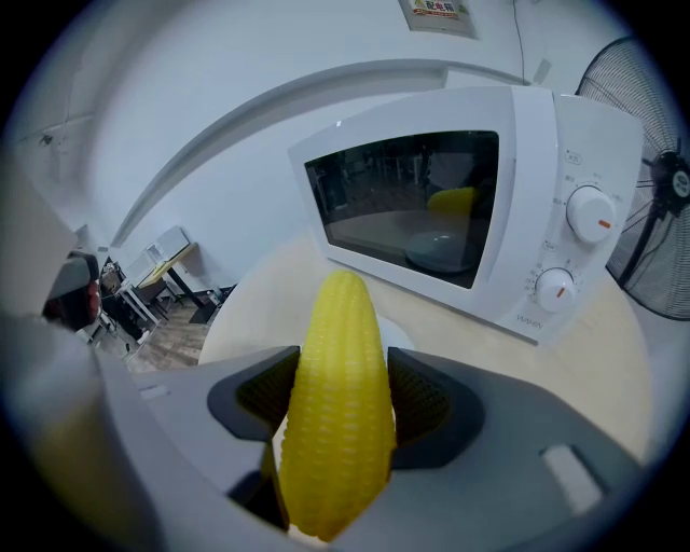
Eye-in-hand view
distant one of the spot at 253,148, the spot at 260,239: the spot at 260,239
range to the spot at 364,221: 24.3 cm
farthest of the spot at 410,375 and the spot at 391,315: the spot at 391,315
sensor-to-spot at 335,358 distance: 7.5 cm
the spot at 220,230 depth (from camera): 132.1 cm
